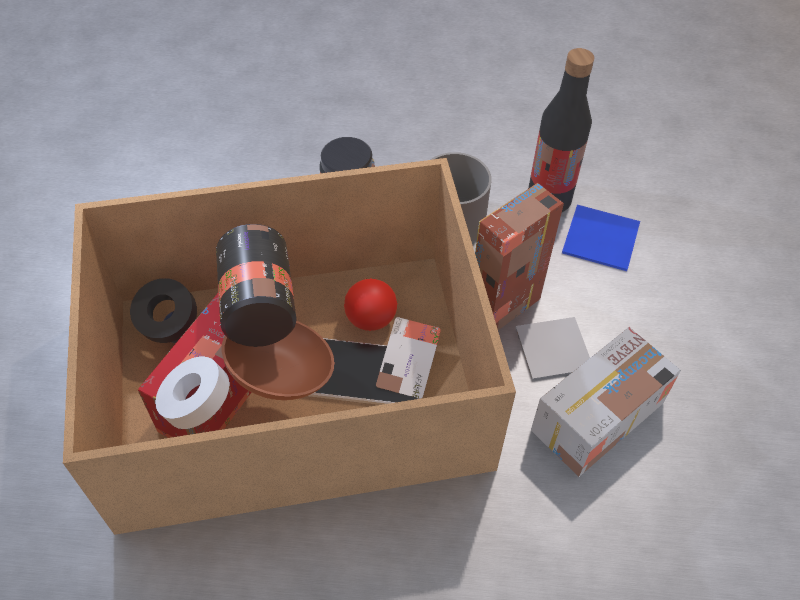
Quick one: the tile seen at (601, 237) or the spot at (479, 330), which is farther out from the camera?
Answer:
The tile seen at (601, 237).
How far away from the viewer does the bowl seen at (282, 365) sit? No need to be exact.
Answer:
89 centimetres.
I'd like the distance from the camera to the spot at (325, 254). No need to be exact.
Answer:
104 centimetres.
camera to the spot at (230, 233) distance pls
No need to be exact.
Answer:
88 centimetres.
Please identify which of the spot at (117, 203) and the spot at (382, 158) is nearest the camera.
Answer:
The spot at (117, 203).
